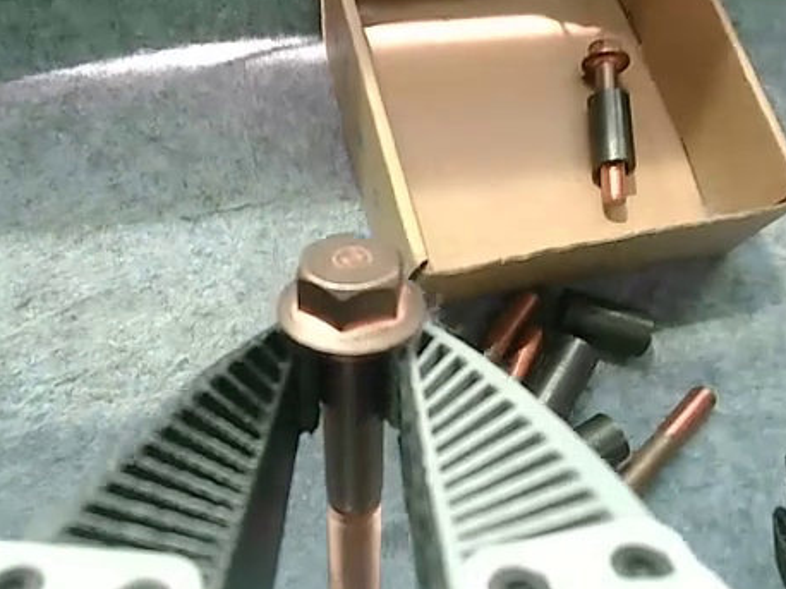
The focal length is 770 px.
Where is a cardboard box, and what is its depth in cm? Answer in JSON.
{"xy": [467, 0], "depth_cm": 35.9}
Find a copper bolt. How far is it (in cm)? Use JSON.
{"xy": [687, 416], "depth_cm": 28.6}
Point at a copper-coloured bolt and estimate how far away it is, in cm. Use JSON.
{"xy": [352, 309], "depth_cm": 11.6}
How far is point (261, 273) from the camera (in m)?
0.294
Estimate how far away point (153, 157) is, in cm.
30.8
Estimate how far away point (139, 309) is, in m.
0.282
